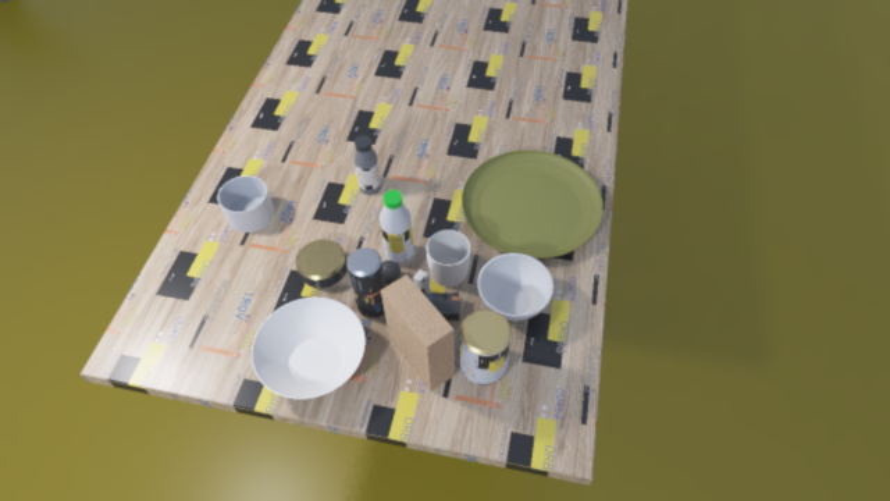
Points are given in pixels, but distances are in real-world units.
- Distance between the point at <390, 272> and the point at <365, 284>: 100 millimetres
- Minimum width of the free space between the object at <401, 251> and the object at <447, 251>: 32 millimetres
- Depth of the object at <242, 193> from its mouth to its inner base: 51 millimetres
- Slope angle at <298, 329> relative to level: 46 deg
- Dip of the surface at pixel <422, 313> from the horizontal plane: 0 deg
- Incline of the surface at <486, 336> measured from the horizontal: 0 deg
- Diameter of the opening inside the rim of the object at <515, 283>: 115 millimetres
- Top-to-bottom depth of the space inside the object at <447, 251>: 69 millimetres
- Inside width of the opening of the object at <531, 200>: 257 millimetres
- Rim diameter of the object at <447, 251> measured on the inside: 70 millimetres
